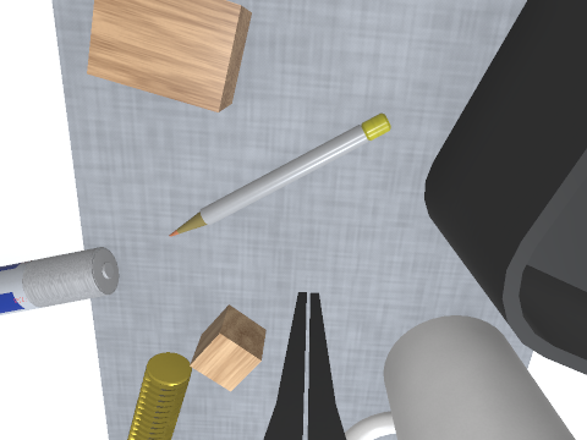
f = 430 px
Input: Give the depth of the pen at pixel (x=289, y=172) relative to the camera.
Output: 17.3 cm
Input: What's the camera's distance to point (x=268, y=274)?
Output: 19.9 cm
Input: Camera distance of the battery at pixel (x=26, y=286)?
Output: 18.2 cm
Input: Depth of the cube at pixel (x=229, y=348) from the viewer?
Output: 18.8 cm
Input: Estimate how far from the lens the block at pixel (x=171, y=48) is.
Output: 13.9 cm
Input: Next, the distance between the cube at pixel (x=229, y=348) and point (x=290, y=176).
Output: 7.9 cm
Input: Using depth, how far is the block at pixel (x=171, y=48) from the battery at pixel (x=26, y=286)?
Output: 11.6 cm
